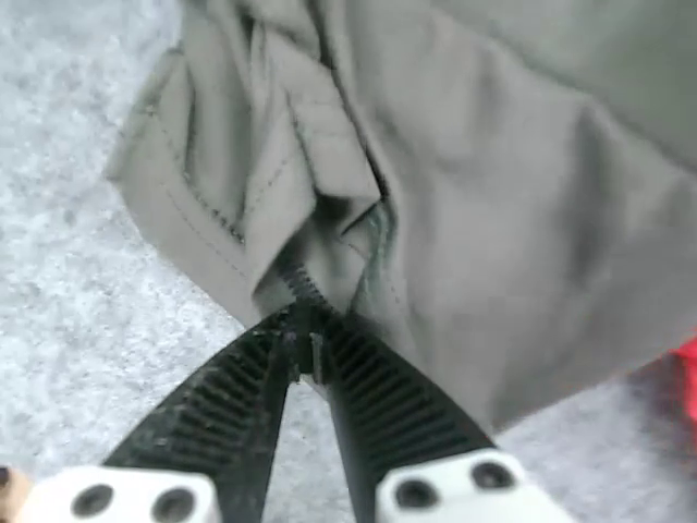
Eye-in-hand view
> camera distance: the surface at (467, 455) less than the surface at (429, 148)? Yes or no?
yes
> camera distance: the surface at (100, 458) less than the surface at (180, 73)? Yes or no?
no
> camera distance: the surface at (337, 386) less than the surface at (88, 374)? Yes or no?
yes
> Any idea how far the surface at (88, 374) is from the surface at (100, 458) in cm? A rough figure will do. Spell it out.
three centimetres
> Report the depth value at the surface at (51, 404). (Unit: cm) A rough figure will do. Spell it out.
fourteen centimetres
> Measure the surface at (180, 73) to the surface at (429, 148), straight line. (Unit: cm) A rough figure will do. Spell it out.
six centimetres
